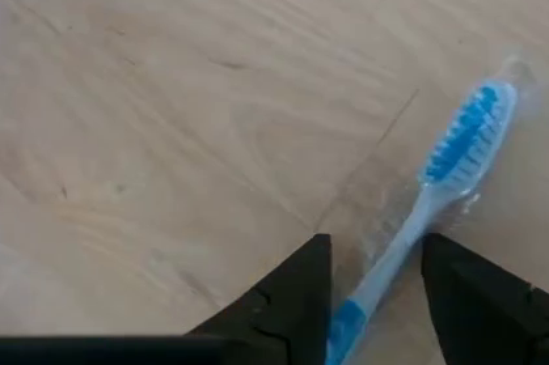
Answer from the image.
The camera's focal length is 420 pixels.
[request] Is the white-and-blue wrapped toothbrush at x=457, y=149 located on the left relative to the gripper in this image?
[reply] no
